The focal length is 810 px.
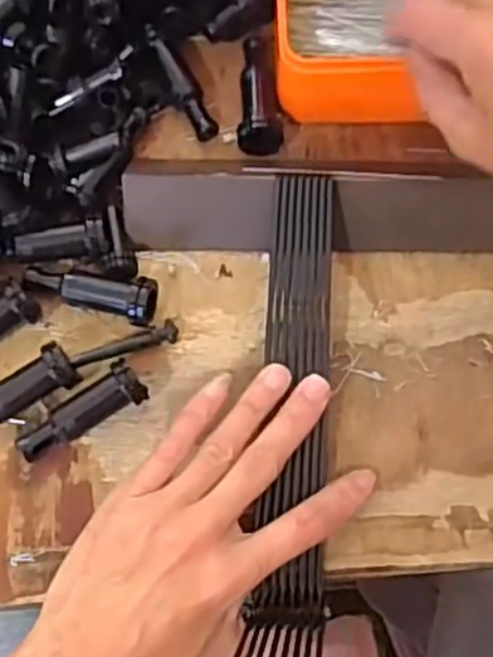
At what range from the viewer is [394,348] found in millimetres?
413

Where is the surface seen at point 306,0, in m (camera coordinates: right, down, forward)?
(0.033, -0.179, 0.462)

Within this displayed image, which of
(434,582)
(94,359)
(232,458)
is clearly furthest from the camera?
(434,582)

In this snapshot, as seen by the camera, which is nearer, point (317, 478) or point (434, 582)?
point (317, 478)

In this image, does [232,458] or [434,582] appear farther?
[434,582]

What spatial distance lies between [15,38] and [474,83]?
221mm

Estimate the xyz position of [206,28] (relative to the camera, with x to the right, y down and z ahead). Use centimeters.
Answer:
(-2.1, -16.0, 45.0)

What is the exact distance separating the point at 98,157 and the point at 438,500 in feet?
0.807

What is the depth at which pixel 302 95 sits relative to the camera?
449 millimetres

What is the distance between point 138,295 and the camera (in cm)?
39.7

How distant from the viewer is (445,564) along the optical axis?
375mm

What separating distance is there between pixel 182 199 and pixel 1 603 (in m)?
0.218

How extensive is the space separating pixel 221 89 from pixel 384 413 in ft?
0.672

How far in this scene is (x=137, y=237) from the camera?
42.8 cm

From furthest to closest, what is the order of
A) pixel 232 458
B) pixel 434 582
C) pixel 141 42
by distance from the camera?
1. pixel 434 582
2. pixel 141 42
3. pixel 232 458

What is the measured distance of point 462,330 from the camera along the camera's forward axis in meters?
0.417

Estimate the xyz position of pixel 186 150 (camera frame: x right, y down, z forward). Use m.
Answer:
(-0.033, -0.096, 0.451)

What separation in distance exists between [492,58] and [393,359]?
0.482 ft

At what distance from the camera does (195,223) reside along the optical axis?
1.411ft

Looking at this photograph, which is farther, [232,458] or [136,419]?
[136,419]

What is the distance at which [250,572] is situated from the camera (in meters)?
0.343

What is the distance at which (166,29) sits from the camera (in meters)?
0.449

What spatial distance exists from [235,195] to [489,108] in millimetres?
133
